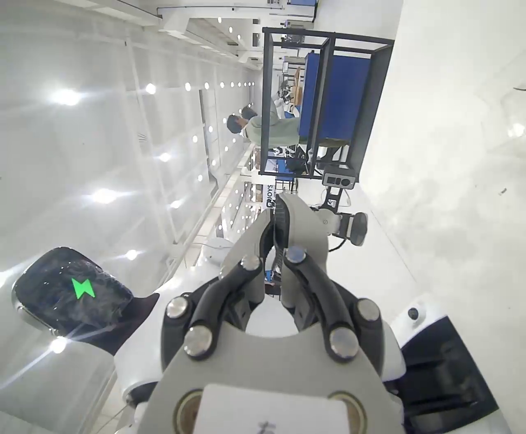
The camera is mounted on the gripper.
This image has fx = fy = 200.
Give the 3D coordinates of the green arrow relative to the camera origin, in inches, with the axis convention x right, y down, z forward. -> (-16.1, 7.0, 15.5)
position of the white label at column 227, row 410 wrt camera, x right, y down, z forward, units inches? -> (-0.4, 1.9, 1.7)
